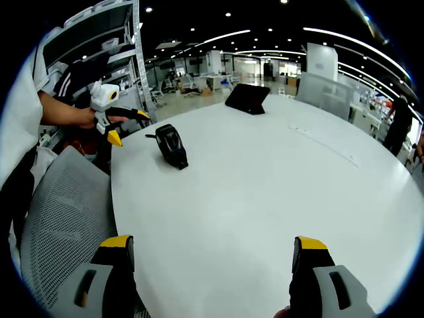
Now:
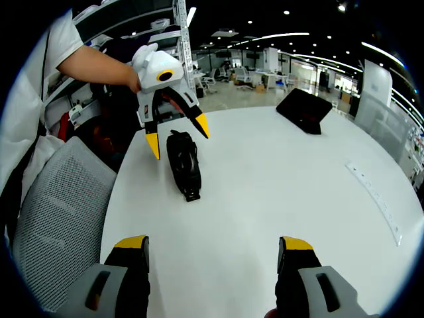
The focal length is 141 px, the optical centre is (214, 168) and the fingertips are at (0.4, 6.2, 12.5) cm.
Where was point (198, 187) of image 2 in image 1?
[185, 157]
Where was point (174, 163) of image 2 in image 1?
[166, 142]
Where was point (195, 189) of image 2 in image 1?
[183, 160]
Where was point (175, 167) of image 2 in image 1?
[166, 147]
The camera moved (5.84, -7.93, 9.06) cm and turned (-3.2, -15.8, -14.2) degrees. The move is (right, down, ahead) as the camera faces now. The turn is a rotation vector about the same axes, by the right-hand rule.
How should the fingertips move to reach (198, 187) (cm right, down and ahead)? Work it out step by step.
Match in image 1: (185, 157)
Lens distortion: small
With the camera's turn undone = (185, 157) rotated by (3.2, 15.8, 14.2) degrees = (228, 147)
Shift in y = 147 - 187 = -40 px
Pixels from centre = 147 - 168 = -21 px
Depth = (focal length * move down - pixels from centre * move ahead) / shift = (141 * (-7.93) - (-21) * 9.06) / (-40) = (-1118.13 - (-190.26)) / (-40) = -927.87 / (-40) = 23.2 cm
Right of the camera = (x - centre x) * depth / focal length = (198 - 214) * 23.2 / 141 = -2.6 cm
Down from the camera = (y - centre y) * depth / focal length = (187 - 168) * 23.2 / 141 = 3.1 cm
From the fingertips = (right, down, depth) - fingertips = (-2.6, 3.1, 23.2) - (0.4, 6.2, 12.5) = (-3.0, -3.1, 10.7) cm
Would the fingertips close on that exact spot? no
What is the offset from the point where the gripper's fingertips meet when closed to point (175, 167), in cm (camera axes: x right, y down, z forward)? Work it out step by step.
Match in image 1: (166, 147)
Lens distortion: small
With the camera's turn undone = (166, 147) rotated by (3.2, 15.8, 14.2) degrees = (213, 134)
Shift in x = 213 - 175 = 38 px
Pixels from centre = 213 - 214 = -1 px
Depth = (focal length * move right - pixels from centre * move ahead) / shift = (141 * 5.84 - (-1) * 9.06) / 38 = (823.44 - (-9.06)) / 38 = 832.5 / 38 = 21.9 cm
Right of the camera: about -6.2 cm
Down from the camera: about -0.1 cm
From the fingertips = (right, down, depth) - fingertips = (-6.2, -0.1, 21.9) - (0.4, 6.2, 12.5) = (-6.6, -6.3, 9.4) cm
Would the fingertips close on that exact spot? no
